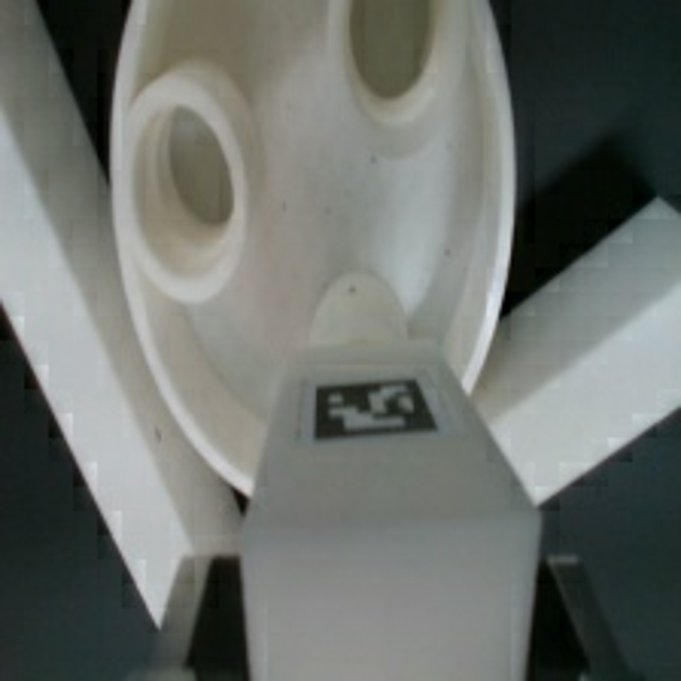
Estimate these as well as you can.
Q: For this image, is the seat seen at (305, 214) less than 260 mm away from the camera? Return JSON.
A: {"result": true}
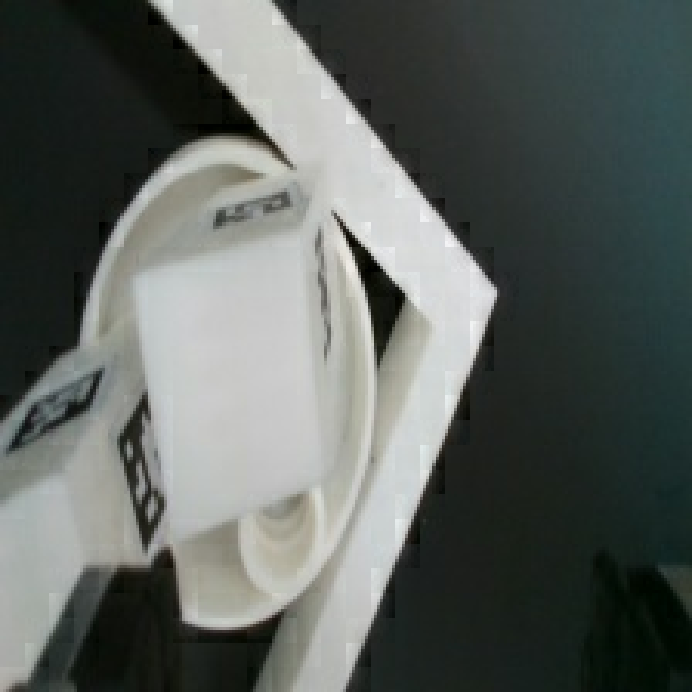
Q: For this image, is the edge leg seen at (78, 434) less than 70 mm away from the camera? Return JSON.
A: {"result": false}
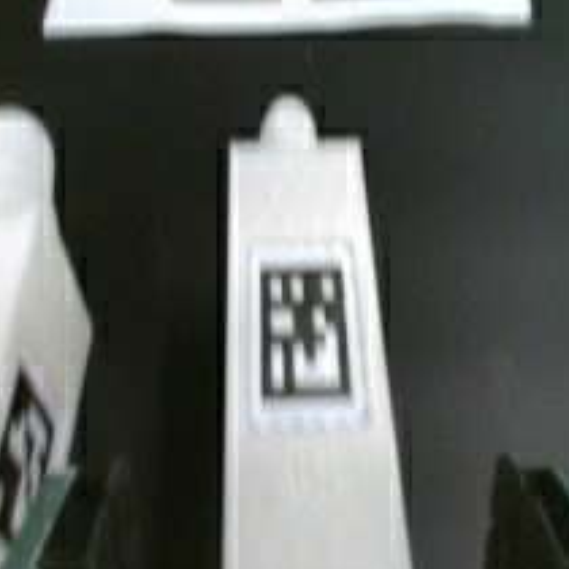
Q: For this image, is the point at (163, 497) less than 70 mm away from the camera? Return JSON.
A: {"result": false}
